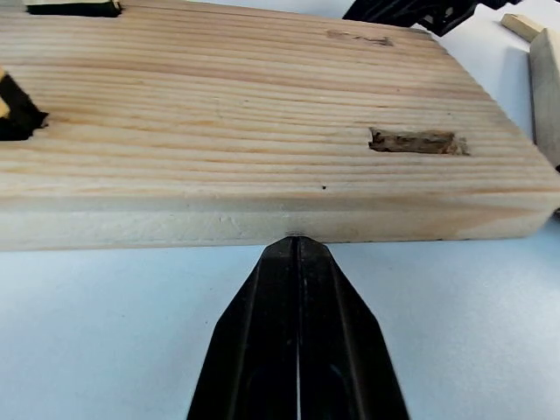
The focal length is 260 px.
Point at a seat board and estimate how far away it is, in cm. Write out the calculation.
Location: (263, 131)
Endpoints: (48, 125), (504, 115)
Span in pixels = √((504 − 48)² + (125 − 115)²) = 456 px
Actual span ≈ 17.8 cm
Depth = focal length × actual span / span in pixels = 260 × 17.8 / 456 = 10.1 cm
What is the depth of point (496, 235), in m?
0.117
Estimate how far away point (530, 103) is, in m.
0.195
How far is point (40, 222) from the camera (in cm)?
8.1
